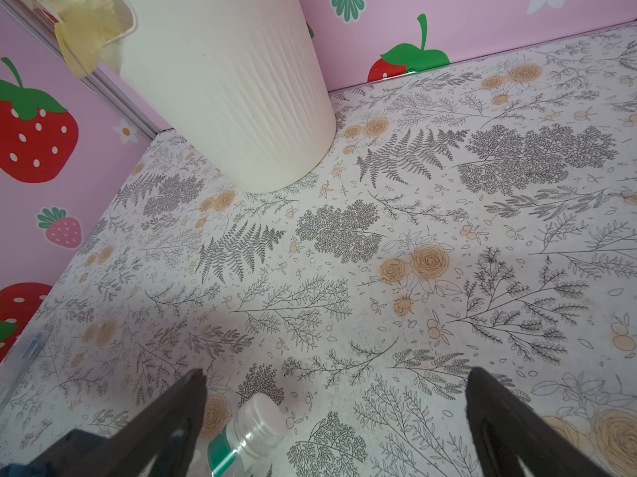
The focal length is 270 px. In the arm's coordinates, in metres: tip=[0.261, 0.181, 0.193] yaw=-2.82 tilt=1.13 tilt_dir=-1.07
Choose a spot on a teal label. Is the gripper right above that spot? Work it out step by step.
Teal label: at (222, 456)
Going straight down, the gripper lands at: (407, 416)
Offset right in the picture ≈ -0.145 m
Offset up in the picture ≈ -0.023 m
Picture right, in the arm's axes = (cos(yaw), sin(yaw)) = (cos(-2.82), sin(-2.82)) = (-0.949, -0.316)
Picture up, in the arm's axes = (-sin(yaw), cos(yaw)) = (0.316, -0.949)
Move = offset right × picture right + offset up × picture up = -0.145 × (-0.949, -0.316) + (-0.023) × (0.316, -0.949) = (0.130, 0.068) m
Target = tip + move = (0.261, 0.181) + (0.130, 0.068) = (0.391, 0.249) m
Distance to move = √(0.130² + 0.068²) = 0.147 m
Lined up (within 0.02 m)? 0.147 ≥ 0.02, so no
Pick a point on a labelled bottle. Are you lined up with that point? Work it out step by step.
Labelled bottle: at (246, 441)
Going straight down, the gripper lands at: (407, 416)
Offset right in the picture ≈ -0.124 m
Offset up in the picture ≈ -0.015 m
Picture right, in the arm's axes = (cos(yaw), sin(yaw)) = (cos(-2.82), sin(-2.82)) = (-0.949, -0.316)
Picture up, in the arm's axes = (-sin(yaw), cos(yaw)) = (0.316, -0.949)
Move = offset right × picture right + offset up × picture up = -0.124 × (-0.949, -0.316) + (-0.015) × (0.316, -0.949) = (0.113, 0.053) m
Target = tip + move = (0.261, 0.181) + (0.113, 0.053) = (0.374, 0.234) m
Distance to move = √(0.113² + 0.053²) = 0.125 m
Lined up (within 0.02 m)? 0.125 ≥ 0.02, so no
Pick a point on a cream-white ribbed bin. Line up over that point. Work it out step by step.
Cream-white ribbed bin: at (217, 60)
Going straight down, the gripper lands at: (407, 416)
Offset right in the picture ≈ -0.120 m
Offset up in the picture ≈ 0.286 m
Picture right, in the arm's axes = (cos(yaw), sin(yaw)) = (cos(-2.82), sin(-2.82)) = (-0.949, -0.316)
Picture up, in the arm's axes = (-sin(yaw), cos(yaw)) = (0.316, -0.949)
Move = offset right × picture right + offset up × picture up = -0.120 × (-0.949, -0.316) + 0.286 × (0.316, -0.949) = (0.204, -0.233) m
Target = tip + move = (0.261, 0.181) + (0.204, -0.233) = (0.465, -0.052) m
Distance to move = √(0.204² + (-0.233)²) = 0.310 m
Already lined up (within 0.02 m)? 0.310 ≥ 0.02, so no
